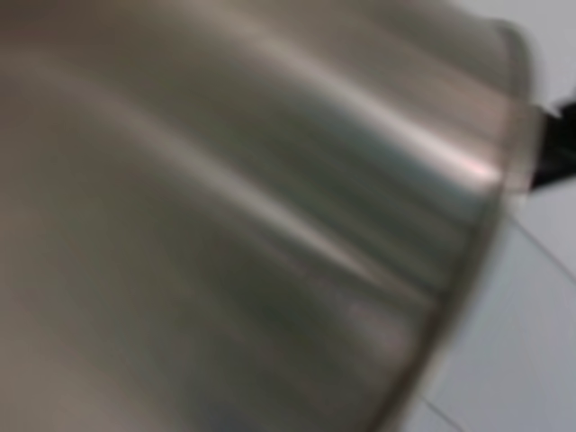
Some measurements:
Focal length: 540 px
Prompt: what is distance of pixel (551,297) to the camera
Response: 84.6 cm

Prompt: How far back from the lens is pixel (493,378)?
Response: 74.2 cm

Prompt: How far away from the viewer does pixel (514,251) sit?
Response: 83.7 cm

Prompt: what is distance of pixel (517,316) to the camera
Response: 81.4 cm

Prompt: How far is it from pixel (499,317) over to pixel (522,356)?
Response: 6.4 cm

Prompt: So how far away from us is pixel (522,356) in this picture?
Response: 79.2 cm

Prompt: Say the depth of pixel (511,302).
Response: 81.6 cm

Prompt: Where along the depth axis is pixel (499,317), counting from the camera?
Response: 79.4 cm

